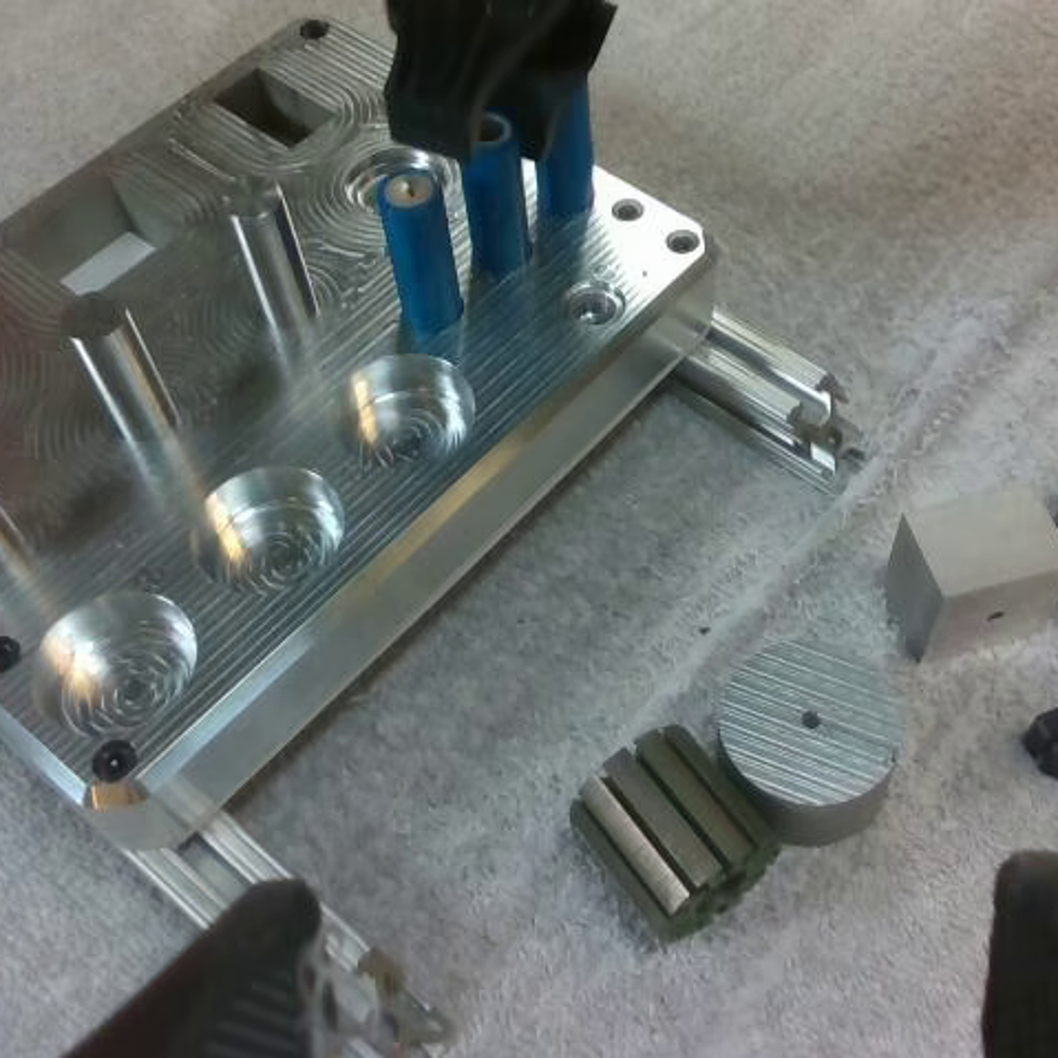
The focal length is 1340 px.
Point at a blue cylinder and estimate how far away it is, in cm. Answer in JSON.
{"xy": [409, 193], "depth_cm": 35.1}
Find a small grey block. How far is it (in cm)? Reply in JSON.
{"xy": [979, 564], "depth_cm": 36.3}
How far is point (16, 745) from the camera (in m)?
0.327
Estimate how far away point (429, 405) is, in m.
0.373
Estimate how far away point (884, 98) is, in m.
0.517
